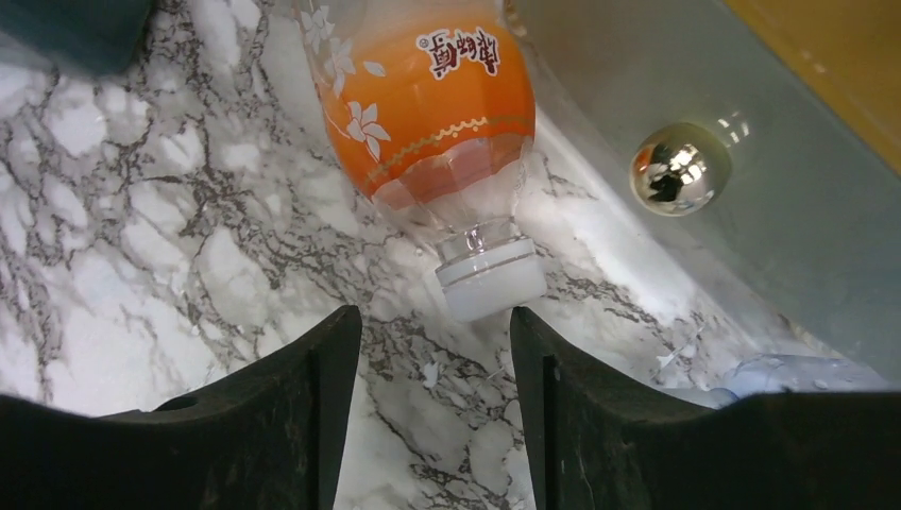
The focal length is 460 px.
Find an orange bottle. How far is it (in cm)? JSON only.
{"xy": [418, 66], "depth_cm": 11.4}
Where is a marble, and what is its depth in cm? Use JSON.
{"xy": [192, 233], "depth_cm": 17.8}
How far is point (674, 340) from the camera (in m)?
0.169
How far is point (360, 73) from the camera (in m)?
0.119
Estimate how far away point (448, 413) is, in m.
0.169
